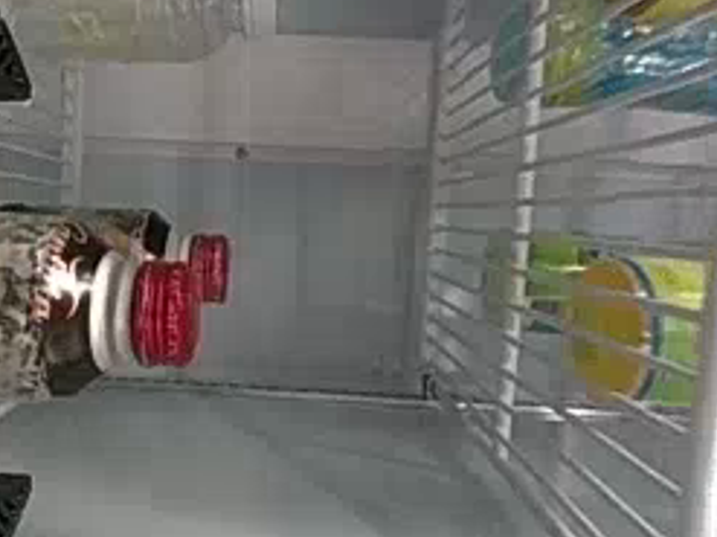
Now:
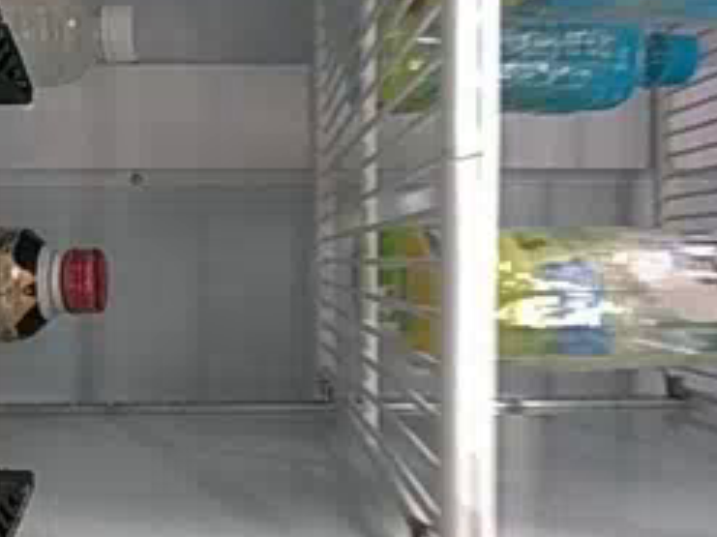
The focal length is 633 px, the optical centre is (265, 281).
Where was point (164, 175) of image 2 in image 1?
[271, 151]
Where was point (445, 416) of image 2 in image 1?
[695, 491]
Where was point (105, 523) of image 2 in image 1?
[245, 532]
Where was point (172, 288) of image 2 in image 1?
[272, 269]
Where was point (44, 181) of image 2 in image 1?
[148, 151]
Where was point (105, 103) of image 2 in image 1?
[216, 72]
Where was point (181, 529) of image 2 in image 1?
out of view
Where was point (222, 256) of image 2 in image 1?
[325, 239]
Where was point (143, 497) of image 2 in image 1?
[273, 502]
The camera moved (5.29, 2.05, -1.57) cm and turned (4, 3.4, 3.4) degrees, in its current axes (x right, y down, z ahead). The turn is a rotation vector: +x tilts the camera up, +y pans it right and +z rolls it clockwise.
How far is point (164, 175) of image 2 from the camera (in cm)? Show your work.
Match in image 1: (271, 151)
Lens distortion: small
Without the rotation = (271, 151) rotated by (-4, -3.4, -3.4) degrees = (227, 197)
Parallax in x = 227 - 164 = 63 px
Pixels from centre = 227 - 265 = -38 px
Depth = (focal length * move right - pixels from centre * move ahead) / parallax = (633 * 5.29 - (-38) * (-1.57)) / 63 = (3348.57 - 59.66) / 63 = 3288.91 / 63 = 52.2 cm
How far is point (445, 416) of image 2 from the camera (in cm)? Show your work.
Match in image 1: (695, 491)
Lens distortion: small
Without the rotation = (695, 491) rotated by (-4, -3.4, -3.4) degrees = (664, 507)
Parallax in x = 664 - 445 = 219 px
Pixels from centre = 664 - 265 = 399 px
Depth = (focal length * move right - pixels from centre * move ahead) / parallax = (633 * 5.29 - 399 * (-1.57)) / 219 = (3348.57 - (-626.43)) / 219 = 3975 / 219 = 18.2 cm
